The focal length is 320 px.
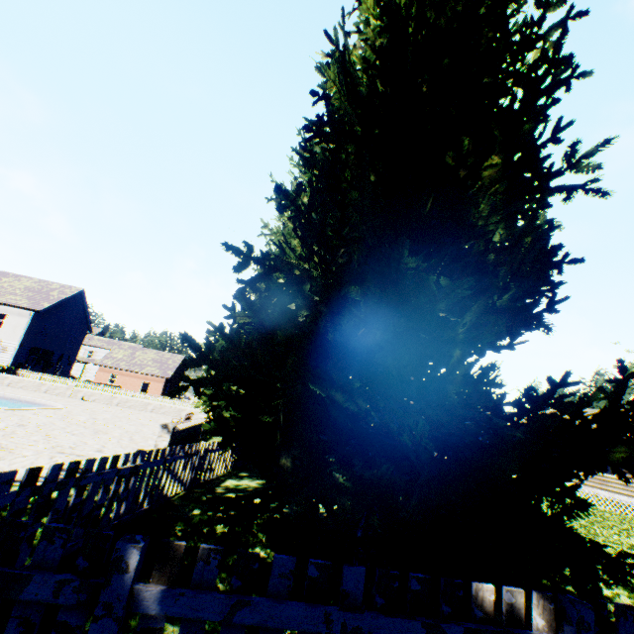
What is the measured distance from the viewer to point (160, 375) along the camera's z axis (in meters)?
50.8

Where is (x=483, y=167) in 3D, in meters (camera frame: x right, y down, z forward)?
(1.83, -1.64, 3.48)

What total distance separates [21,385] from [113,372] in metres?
29.4

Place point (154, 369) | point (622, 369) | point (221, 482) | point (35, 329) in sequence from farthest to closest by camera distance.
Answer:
point (154, 369) > point (35, 329) > point (221, 482) > point (622, 369)

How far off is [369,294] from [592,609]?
239 cm

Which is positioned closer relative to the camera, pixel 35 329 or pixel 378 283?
pixel 378 283

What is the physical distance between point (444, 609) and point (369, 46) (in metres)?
5.61

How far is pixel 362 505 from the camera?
2.57 metres

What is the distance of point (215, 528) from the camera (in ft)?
18.3

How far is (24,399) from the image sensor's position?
1848 centimetres

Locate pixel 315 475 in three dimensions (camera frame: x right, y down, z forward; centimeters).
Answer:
(-1, 145, 289)

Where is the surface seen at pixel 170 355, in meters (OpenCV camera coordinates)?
(-26.01, 6.79, 56.44)

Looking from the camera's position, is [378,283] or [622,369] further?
[622,369]

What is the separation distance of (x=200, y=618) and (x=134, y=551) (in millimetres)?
488

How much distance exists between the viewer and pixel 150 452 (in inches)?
219

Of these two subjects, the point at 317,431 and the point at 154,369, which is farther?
the point at 154,369

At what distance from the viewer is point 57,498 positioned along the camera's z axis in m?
3.60

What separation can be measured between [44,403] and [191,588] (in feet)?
75.6

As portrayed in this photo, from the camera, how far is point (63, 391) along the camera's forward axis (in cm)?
2325

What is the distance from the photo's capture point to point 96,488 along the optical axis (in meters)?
4.27

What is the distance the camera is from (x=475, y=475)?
356cm

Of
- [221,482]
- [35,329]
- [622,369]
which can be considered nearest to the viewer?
[622,369]

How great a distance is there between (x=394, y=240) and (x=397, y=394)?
238cm
